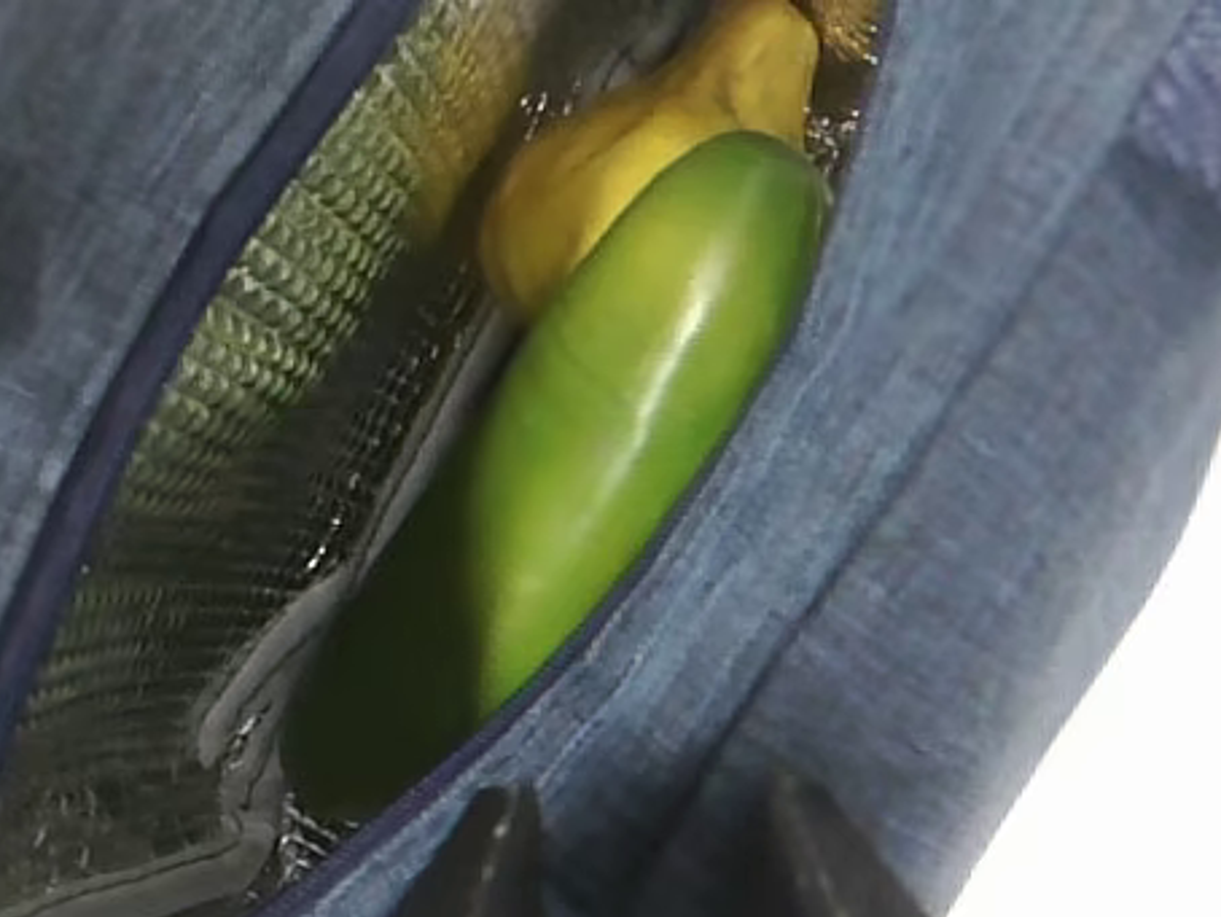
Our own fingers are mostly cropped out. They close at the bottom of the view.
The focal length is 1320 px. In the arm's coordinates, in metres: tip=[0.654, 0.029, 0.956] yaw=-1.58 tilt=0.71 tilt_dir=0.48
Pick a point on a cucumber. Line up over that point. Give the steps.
Cucumber: pixel (601, 434)
Spot straight below the gripper: (644, 872)
Offset right in the image ≈ -0.041 m
Offset up in the image ≈ 0.072 m
Image right, in the arm's axes = (cos(yaw), sin(yaw)) = (cos(-1.58), sin(-1.58)) = (-0.009, -1.000)
Image up, in the arm's axes = (-sin(yaw), cos(yaw)) = (1.000, -0.009)
Move = offset right × image right + offset up × image up = -0.041 × (-0.009, -1.000) + 0.072 × (1.000, -0.009) = (0.072, 0.040) m
Goal = tip + move = (0.654, 0.029) + (0.072, 0.040) = (0.726, 0.069) m
Distance to move = √(0.072² + 0.040²) = 0.082 m
Lined up before moving (within 0.02 m)? 0.082 ≥ 0.02, so no
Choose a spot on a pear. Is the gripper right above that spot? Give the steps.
Pear: pixel (627, 138)
Spot straight below the gripper: (644, 872)
Offset right in the image ≈ -0.036 m
Offset up in the image ≈ 0.128 m
Image right, in the arm's axes = (cos(yaw), sin(yaw)) = (cos(-1.58), sin(-1.58)) = (-0.009, -1.000)
Image up, in the arm's axes = (-sin(yaw), cos(yaw)) = (1.000, -0.009)
Move = offset right × image right + offset up × image up = -0.036 × (-0.009, -1.000) + 0.128 × (1.000, -0.009) = (0.128, 0.035) m
Goal = tip + move = (0.654, 0.029) + (0.128, 0.035) = (0.782, 0.064) m
Distance to move = √(0.128² + 0.035²) = 0.133 m
Lined up (within 0.02 m)? 0.133 ≥ 0.02, so no
